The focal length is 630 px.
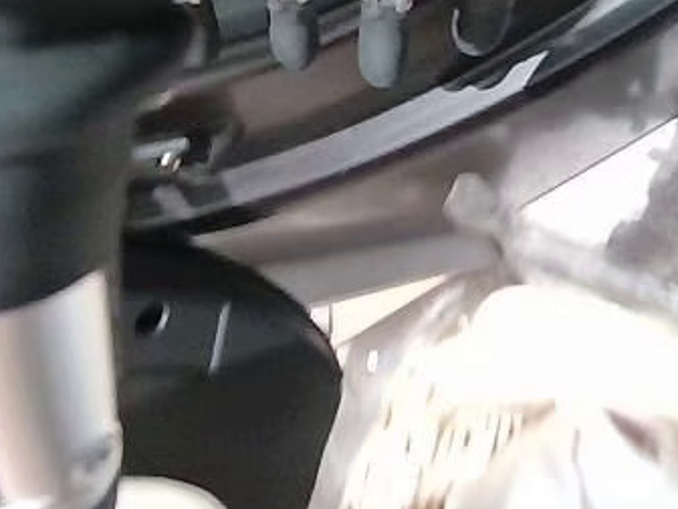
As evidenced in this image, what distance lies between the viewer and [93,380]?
0.243 ft

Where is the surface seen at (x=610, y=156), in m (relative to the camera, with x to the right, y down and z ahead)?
(0.104, -0.038, 0.252)

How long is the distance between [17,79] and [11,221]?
0.56 inches

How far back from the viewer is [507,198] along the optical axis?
26.5 cm

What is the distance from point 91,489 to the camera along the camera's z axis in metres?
0.081

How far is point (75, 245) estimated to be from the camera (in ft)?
0.204

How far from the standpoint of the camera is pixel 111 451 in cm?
8.3

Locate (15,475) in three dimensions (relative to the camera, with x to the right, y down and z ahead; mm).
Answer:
(-37, 25, 73)

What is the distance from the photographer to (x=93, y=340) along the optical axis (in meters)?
0.071

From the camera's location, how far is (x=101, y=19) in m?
0.051

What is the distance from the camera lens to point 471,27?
0.508 feet

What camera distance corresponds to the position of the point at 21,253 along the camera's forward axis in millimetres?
59

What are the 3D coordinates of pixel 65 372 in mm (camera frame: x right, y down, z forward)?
(-30, 13, 70)
